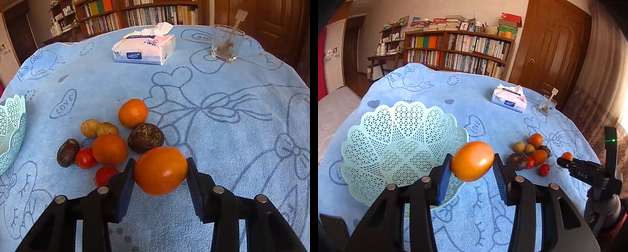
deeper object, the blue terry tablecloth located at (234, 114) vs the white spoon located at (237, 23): the white spoon
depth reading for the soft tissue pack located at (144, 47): 27 centimeters
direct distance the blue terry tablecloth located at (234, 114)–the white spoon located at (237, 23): 25 centimeters
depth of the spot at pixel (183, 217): 12 centimeters
